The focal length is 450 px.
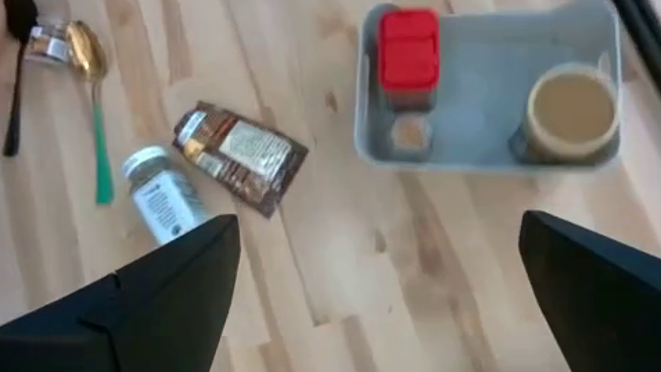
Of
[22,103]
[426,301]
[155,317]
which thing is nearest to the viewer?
[155,317]

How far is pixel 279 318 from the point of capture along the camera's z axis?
43.4 centimetres

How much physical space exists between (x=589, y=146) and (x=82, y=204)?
1.590 feet

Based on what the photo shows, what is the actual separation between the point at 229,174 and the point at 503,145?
10.31 inches

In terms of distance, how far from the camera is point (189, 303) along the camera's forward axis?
0.081 m

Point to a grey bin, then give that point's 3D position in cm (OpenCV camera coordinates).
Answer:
[496, 142], at (15.2, -4.0, 40.5)

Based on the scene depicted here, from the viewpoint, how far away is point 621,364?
75mm

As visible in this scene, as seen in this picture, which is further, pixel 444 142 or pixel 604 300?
pixel 444 142

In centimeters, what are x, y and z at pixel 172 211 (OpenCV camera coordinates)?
(-14.5, 2.3, 42.3)

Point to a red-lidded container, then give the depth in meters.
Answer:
(408, 49), 0.347 meters

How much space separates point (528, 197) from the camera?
15.60 inches

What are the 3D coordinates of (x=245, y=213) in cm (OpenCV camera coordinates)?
(-8.3, 2.6, 45.3)

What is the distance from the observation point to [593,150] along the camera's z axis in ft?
0.939

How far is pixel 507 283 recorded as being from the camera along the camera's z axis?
393 mm

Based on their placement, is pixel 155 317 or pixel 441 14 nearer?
pixel 155 317

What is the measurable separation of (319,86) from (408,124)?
0.410ft

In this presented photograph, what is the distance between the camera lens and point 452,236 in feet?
1.336

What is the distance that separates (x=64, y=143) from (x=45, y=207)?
7.2 centimetres

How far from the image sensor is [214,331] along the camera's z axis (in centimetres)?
9.3
